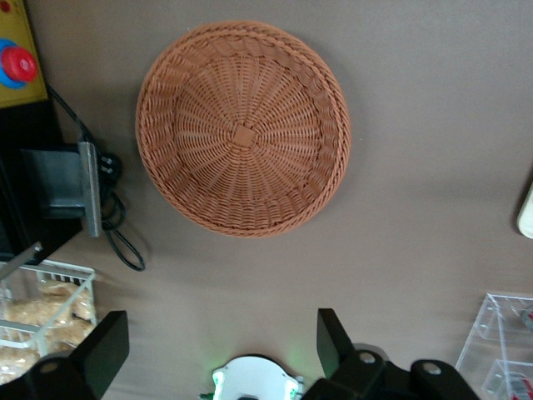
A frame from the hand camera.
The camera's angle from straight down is 26°.
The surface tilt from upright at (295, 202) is 33°.
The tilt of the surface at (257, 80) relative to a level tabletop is 1°.
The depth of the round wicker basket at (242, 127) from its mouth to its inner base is 4.6 centimetres.
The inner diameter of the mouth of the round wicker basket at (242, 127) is 27.6 centimetres.
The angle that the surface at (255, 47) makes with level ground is 61°.
